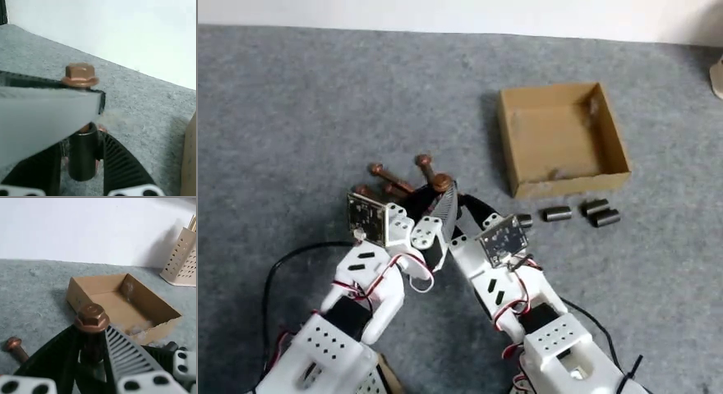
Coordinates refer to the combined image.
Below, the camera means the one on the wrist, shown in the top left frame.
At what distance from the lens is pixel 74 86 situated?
0.309 ft

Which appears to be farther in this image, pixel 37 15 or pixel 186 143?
pixel 37 15

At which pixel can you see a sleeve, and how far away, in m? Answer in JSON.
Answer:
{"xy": [82, 151], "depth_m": 0.111}

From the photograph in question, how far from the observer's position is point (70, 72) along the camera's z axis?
0.306 ft

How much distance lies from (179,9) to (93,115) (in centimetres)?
41.6

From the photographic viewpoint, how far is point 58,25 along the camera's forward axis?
584mm

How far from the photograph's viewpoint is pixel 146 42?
1.537 ft

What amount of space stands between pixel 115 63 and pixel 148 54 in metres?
0.100

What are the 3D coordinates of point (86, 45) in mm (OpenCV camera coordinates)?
(-34, -161, 562)

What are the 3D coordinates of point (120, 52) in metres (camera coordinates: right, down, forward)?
(0.062, -0.126, 0.516)

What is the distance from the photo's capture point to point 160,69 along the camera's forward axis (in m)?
0.478

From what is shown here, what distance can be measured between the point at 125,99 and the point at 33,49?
335 millimetres

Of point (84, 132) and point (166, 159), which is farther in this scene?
point (166, 159)

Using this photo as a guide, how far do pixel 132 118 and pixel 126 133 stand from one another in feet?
0.142

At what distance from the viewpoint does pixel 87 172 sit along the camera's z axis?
4.60 inches

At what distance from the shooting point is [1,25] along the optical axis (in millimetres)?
743

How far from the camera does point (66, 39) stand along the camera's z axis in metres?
0.594

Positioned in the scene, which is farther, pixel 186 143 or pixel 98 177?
pixel 186 143
